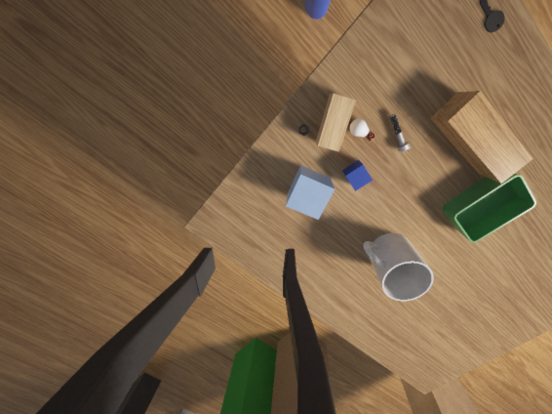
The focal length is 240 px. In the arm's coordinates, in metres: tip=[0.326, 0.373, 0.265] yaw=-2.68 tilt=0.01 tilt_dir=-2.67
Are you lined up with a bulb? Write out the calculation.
Bulb: pixel (361, 130)
Where the gripper would land: (282, 156)
Error right in the image ≈ 0.123 m
Error up in the image ≈ 0.047 m
Image right, in the arm's axes = (cos(yaw), sin(yaw)) = (cos(-2.68), sin(-2.68)) = (-0.895, -0.445)
Image up, in the arm's axes = (-sin(yaw), cos(yaw)) = (0.445, -0.895)
Move = error right × image right + error up × image up = 0.123 × (-0.895, -0.445) + 0.047 × (0.445, -0.895) = (-0.089, -0.097) m
Goal = tip + move = (0.326, 0.373) + (-0.089, -0.097) = (0.237, 0.276) m
Length of the move = √((-0.089)² + (-0.097)²) = 0.132 m
Lined up (within 0.02 m)? 0.132 ≥ 0.02, so no
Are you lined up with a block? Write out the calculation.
Block: pixel (309, 192)
Where the gripper would land: (282, 156)
Error right in the image ≈ 0.045 m
Error up in the image ≈ -0.044 m
Image right, in the arm's axes = (cos(yaw), sin(yaw)) = (cos(-2.68), sin(-2.68)) = (-0.895, -0.445)
Image up, in the arm's axes = (-sin(yaw), cos(yaw)) = (0.445, -0.895)
Move = error right × image right + error up × image up = 0.045 × (-0.895, -0.445) + (-0.044) × (0.445, -0.895) = (-0.060, 0.019) m
Goal = tip + move = (0.326, 0.373) + (-0.060, 0.019) = (0.266, 0.392) m
Length of the move = √((-0.060)² + 0.019²) = 0.063 m
Lined up (within 0.02 m)? 0.063 ≥ 0.02, so no
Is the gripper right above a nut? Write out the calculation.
Nut: pixel (306, 132)
Where the gripper would land: (282, 156)
Error right in the image ≈ 0.040 m
Error up in the image ≈ 0.042 m
Image right, in the arm's axes = (cos(yaw), sin(yaw)) = (cos(-2.68), sin(-2.68)) = (-0.895, -0.445)
Image up, in the arm's axes = (-sin(yaw), cos(yaw)) = (0.445, -0.895)
Move = error right × image right + error up × image up = 0.040 × (-0.895, -0.445) + 0.042 × (0.445, -0.895) = (-0.017, -0.055) m
Goal = tip + move = (0.326, 0.373) + (-0.017, -0.055) = (0.309, 0.318) m
Length of the move = √((-0.017)² + (-0.055)²) = 0.058 m
Lined up (within 0.02 m)? 0.058 ≥ 0.02, so no
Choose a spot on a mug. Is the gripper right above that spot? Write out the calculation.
Mug: pixel (404, 275)
Where the gripper would land: (282, 156)
Error right in the image ≈ 0.237 m
Error up in the image ≈ -0.224 m
Image right, in the arm's axes = (cos(yaw), sin(yaw)) = (cos(-2.68), sin(-2.68)) = (-0.895, -0.445)
Image up, in the arm's axes = (-sin(yaw), cos(yaw)) = (0.445, -0.895)
Move = error right × image right + error up × image up = 0.237 × (-0.895, -0.445) + (-0.224) × (0.445, -0.895) = (-0.312, 0.095) m
Goal = tip + move = (0.326, 0.373) + (-0.312, 0.095) = (0.014, 0.468) m
Length of the move = √((-0.312)² + 0.095²) = 0.326 m
Lined up (within 0.02 m)? 0.326 ≥ 0.02, so no
